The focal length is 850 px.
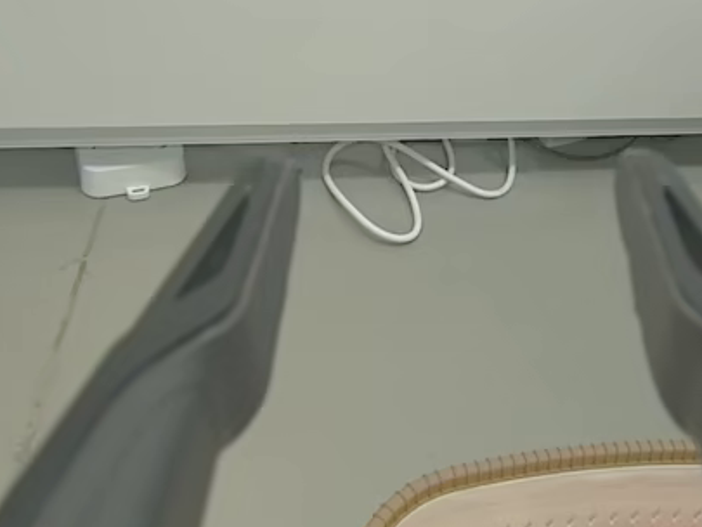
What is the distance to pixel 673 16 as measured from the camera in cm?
75.3

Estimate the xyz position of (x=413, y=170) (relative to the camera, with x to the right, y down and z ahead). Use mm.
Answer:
(67, -98, 894)

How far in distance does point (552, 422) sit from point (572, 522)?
0.600ft

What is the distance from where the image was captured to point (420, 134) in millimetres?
829

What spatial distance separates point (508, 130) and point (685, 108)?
0.630 ft

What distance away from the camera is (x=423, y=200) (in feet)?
2.830

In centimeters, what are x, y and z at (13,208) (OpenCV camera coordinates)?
(-30.8, -5.4, 83.6)

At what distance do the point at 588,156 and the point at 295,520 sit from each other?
51.3 cm

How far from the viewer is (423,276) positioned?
789mm

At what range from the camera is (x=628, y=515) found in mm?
502

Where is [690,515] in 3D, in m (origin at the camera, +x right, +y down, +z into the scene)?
(0.201, 0.150, 0.504)

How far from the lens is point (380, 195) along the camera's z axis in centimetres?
86.7

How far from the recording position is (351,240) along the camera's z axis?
2.687 ft

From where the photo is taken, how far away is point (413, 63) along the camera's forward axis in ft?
2.529

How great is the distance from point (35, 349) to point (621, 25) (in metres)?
0.575

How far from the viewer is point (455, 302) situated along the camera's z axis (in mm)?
768
